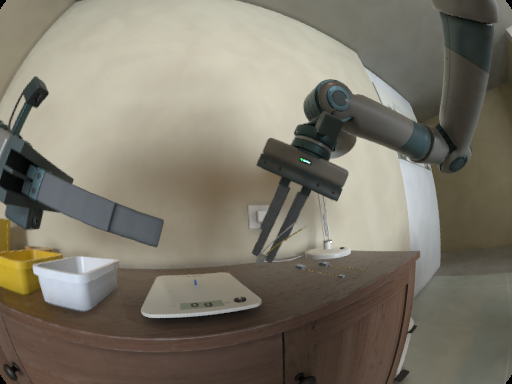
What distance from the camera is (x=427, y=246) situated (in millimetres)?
1481

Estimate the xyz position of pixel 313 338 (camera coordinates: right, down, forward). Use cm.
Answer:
(8.9, 22.8, 22.4)

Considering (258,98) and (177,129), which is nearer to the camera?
(177,129)

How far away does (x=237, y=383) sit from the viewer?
0.168 m

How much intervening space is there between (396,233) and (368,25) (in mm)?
1861

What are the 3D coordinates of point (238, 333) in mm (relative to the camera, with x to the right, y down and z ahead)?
(-20, 166, 179)

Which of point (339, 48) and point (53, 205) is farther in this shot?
point (339, 48)

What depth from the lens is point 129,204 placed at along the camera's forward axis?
0.512 m

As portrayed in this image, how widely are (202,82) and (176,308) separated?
0.801 metres

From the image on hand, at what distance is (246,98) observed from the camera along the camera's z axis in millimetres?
758

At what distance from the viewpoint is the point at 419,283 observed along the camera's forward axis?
4.296 ft

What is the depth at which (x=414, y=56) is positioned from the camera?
4.098 feet

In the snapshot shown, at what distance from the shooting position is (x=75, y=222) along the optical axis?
1.376 feet

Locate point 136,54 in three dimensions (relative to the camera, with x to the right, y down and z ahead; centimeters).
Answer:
(-55.7, -64.1, 59.5)

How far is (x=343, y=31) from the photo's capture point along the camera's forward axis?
121.3cm

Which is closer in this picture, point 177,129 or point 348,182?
point 177,129

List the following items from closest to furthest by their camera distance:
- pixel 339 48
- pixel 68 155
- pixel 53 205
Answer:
pixel 53 205 < pixel 68 155 < pixel 339 48

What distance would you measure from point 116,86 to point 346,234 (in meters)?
1.223

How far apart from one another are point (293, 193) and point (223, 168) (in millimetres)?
293

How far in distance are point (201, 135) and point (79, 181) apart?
1.581 feet

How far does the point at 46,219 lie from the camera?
1.193 feet

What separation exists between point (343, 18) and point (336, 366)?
2167 millimetres

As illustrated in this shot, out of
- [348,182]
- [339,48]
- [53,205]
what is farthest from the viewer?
[339,48]
